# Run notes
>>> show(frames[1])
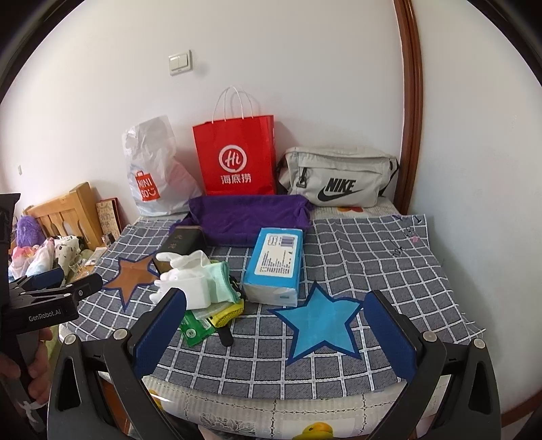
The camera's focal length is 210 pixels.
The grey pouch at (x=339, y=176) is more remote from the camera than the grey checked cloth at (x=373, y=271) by 7 inches.
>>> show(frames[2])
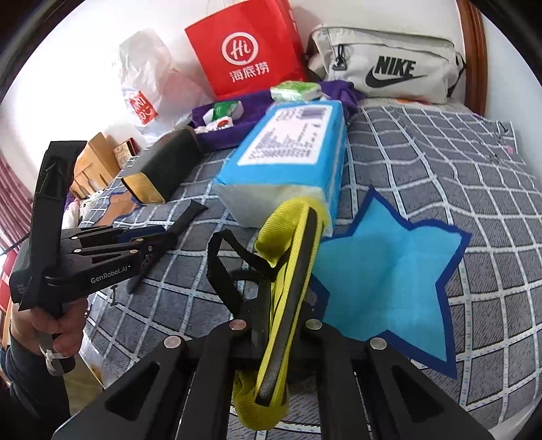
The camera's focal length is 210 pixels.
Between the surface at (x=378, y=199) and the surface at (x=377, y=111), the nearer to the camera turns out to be the surface at (x=378, y=199).
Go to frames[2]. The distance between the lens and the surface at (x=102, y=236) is 6 inches.
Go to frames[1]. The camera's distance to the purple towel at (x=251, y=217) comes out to 24 inches.
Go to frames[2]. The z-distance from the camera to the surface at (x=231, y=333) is 3 inches.
